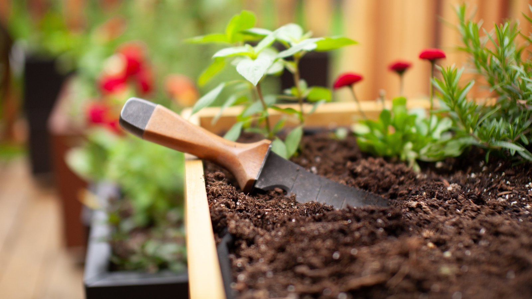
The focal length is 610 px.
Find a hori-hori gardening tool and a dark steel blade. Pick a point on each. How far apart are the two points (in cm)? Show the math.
Hori-hori gardening tool: pixel (239, 157), depth ≈ 54.0 cm
Dark steel blade: pixel (311, 185), depth ≈ 53.0 cm
Gap across the image ≈ 6.8 cm
Depth gap = 54.0 - 53.0 = 1.0 cm
Distance = sqrt(gap across the image^2 + depth gap^2) = sqrt(6.8^2 + 1.0^2) = 6.9 cm
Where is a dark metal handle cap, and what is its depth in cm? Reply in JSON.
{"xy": [136, 115], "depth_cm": 53.2}
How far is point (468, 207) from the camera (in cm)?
49.0
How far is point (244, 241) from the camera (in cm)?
45.5
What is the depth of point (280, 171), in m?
0.539
